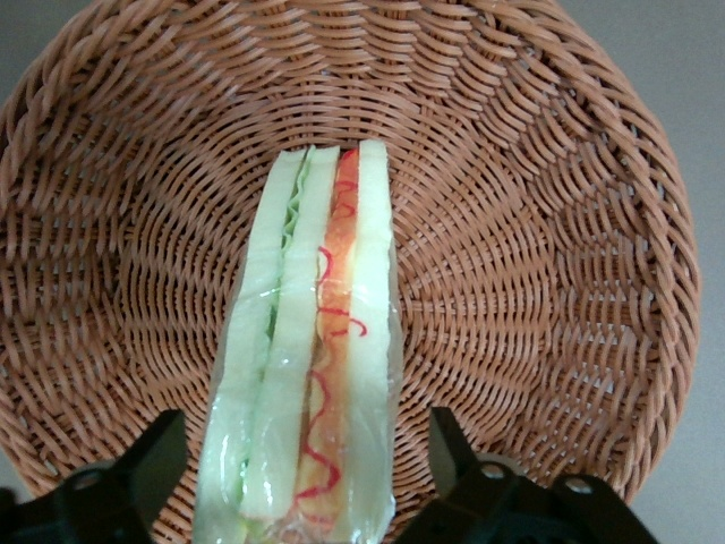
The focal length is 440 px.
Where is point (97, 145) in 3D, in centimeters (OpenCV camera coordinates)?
(-11.2, -5.5, 18.3)

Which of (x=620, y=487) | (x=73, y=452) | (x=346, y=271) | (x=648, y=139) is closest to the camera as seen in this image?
(x=346, y=271)

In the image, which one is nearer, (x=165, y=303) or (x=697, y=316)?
(x=697, y=316)

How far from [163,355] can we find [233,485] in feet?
0.439

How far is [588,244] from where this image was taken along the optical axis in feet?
0.631

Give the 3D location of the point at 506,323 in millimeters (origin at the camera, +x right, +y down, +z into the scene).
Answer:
(68, 22, 212)

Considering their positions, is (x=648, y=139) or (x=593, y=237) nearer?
(x=648, y=139)

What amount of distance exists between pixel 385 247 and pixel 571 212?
96 millimetres

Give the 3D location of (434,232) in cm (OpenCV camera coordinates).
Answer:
(3.2, -2.1, 20.5)

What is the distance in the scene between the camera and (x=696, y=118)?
0.214m

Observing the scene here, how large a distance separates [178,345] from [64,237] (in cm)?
7.1

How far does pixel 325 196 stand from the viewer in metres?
0.162

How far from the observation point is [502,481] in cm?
10.2

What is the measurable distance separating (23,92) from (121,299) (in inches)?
3.86

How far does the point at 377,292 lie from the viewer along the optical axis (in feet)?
0.450

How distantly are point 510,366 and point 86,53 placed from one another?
22.1cm

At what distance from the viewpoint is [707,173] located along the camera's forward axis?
0.717 ft

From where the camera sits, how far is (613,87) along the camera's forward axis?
15.6 cm

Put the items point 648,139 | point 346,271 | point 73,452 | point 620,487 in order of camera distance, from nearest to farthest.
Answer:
point 346,271
point 648,139
point 620,487
point 73,452

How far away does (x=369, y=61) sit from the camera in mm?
188

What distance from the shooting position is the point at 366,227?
0.152 meters

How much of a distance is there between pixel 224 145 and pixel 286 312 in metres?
0.108

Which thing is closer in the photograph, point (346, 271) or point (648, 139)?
point (346, 271)
